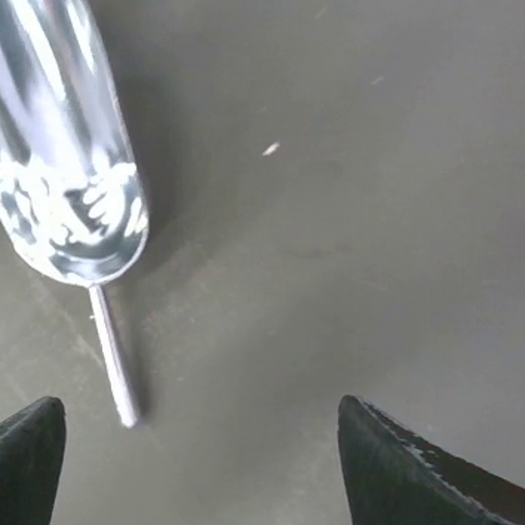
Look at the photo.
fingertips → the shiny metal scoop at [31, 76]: 136 mm.
